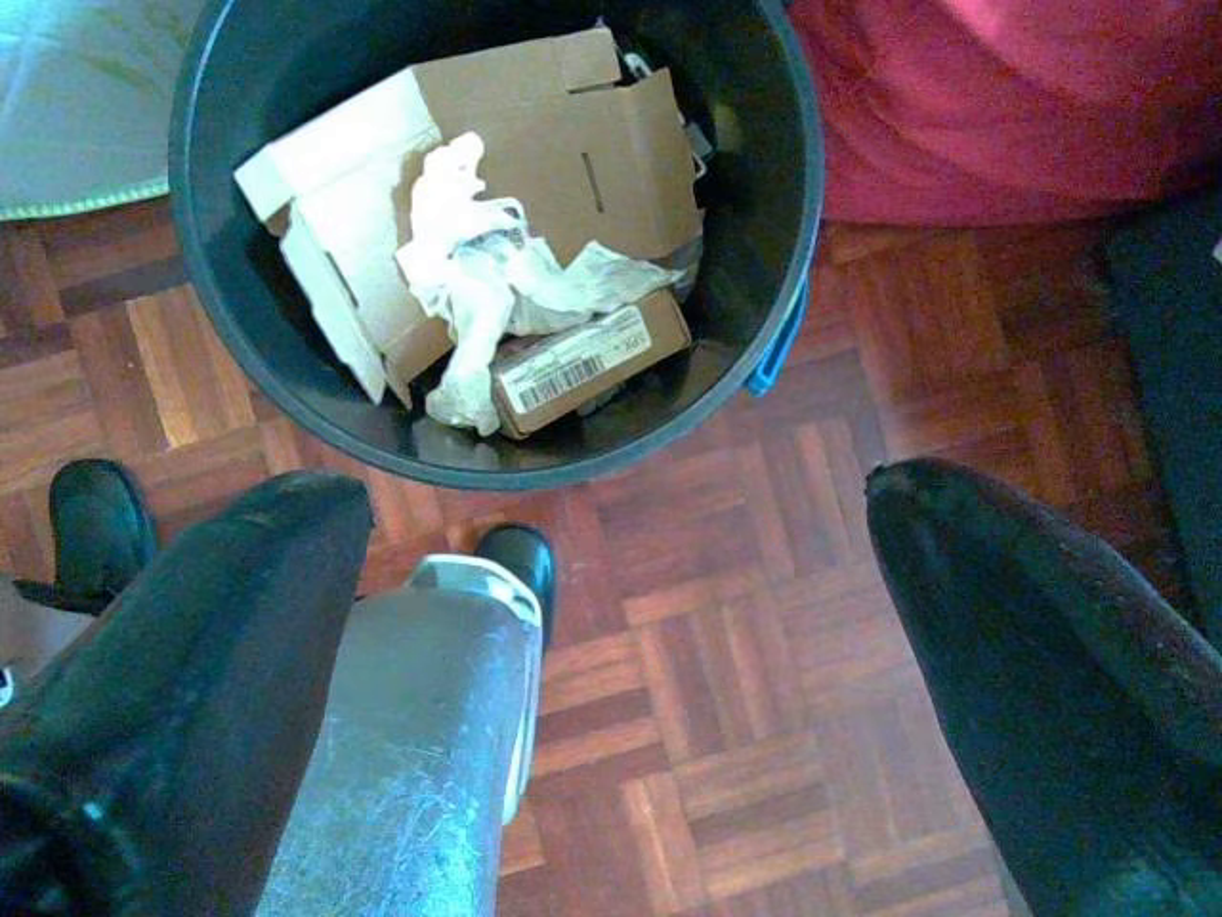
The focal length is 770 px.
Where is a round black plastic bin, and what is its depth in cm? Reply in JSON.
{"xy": [270, 65], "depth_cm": 38.9}
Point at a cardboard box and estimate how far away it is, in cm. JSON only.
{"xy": [541, 383], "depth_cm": 46.2}
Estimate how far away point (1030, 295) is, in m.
0.649
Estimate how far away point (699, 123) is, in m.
0.437
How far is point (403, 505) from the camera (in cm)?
64.2
